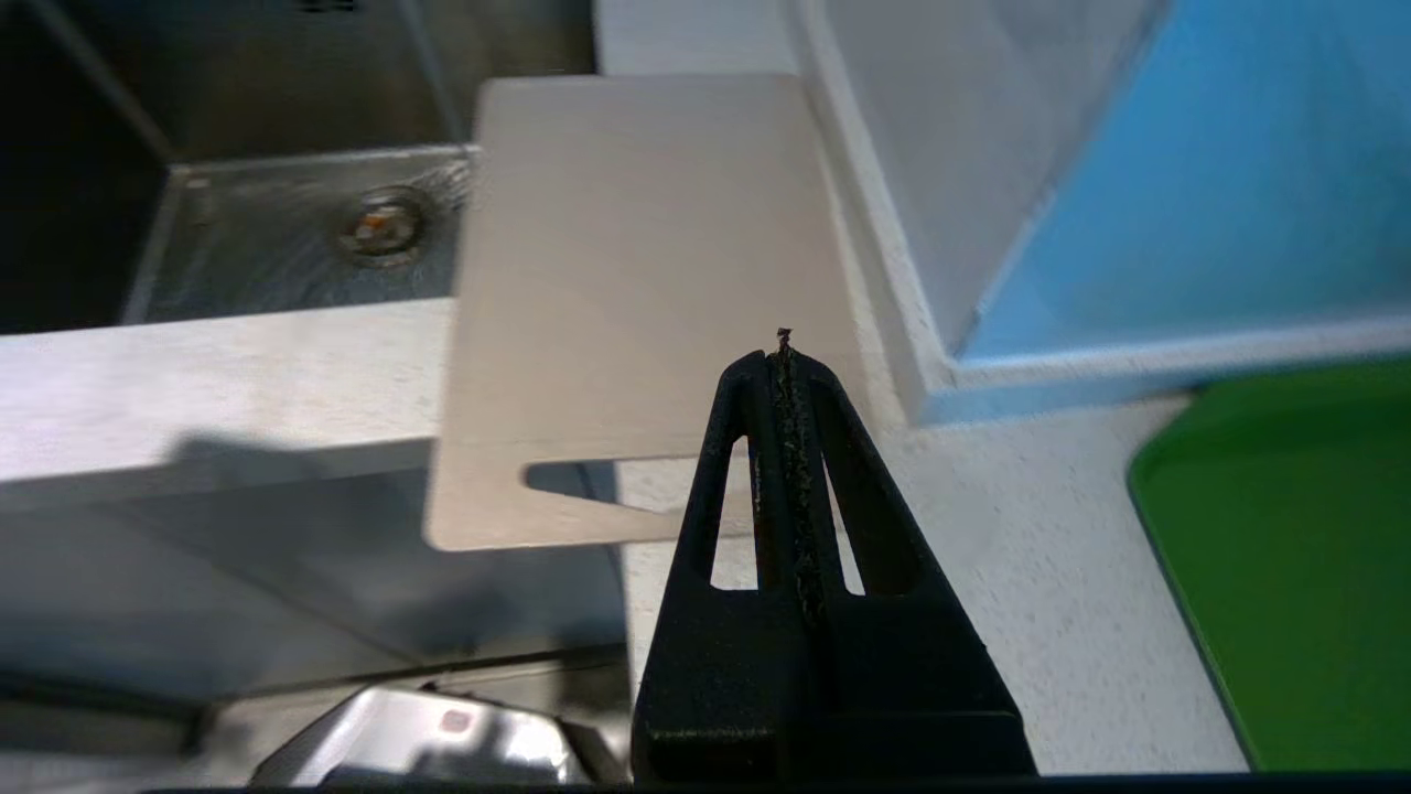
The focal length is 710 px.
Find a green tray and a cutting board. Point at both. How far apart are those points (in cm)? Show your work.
Green tray: at (1271, 478), depth ≈ 39.7 cm
Cutting board: at (648, 235), depth ≈ 46.3 cm
Offset in the image plane ≈ 38.6 cm
Depth offset = 46.3 - 39.7 = 6.6 cm
Straight-line distance = √(offset in the image plane² + depth offset²) = √(38.6² + 6.6²) = 39.2 cm
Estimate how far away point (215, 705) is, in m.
1.06
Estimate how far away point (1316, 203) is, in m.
0.29
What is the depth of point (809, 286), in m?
0.44
